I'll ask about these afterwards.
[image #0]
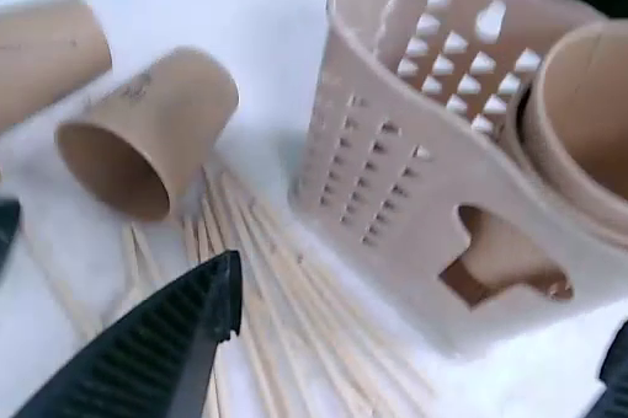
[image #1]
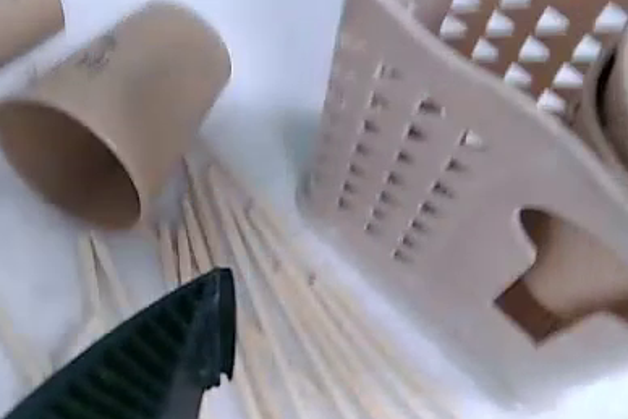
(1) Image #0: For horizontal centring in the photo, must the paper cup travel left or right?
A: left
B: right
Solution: B: right
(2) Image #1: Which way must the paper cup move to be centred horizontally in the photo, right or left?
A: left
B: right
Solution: B: right
